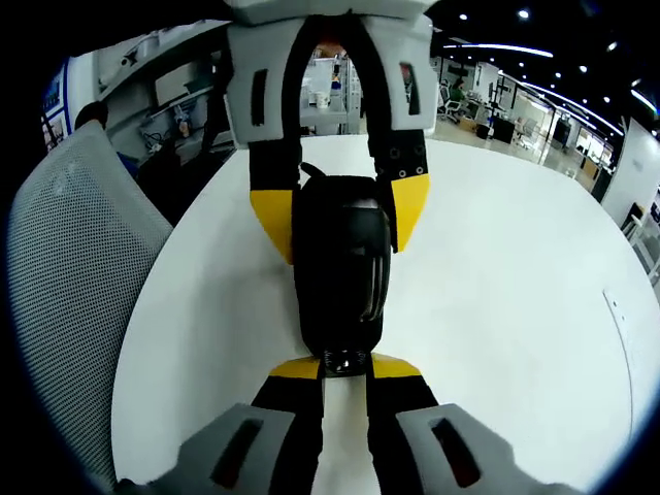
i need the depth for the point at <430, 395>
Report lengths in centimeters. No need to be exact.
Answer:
6
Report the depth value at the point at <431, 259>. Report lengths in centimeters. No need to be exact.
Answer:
18
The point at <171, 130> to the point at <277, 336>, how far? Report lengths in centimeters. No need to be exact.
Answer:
142
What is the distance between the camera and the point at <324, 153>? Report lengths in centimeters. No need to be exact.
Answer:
34
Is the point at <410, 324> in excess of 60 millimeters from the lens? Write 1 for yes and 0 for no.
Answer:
1
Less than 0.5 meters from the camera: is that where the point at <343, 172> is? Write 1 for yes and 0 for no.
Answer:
1
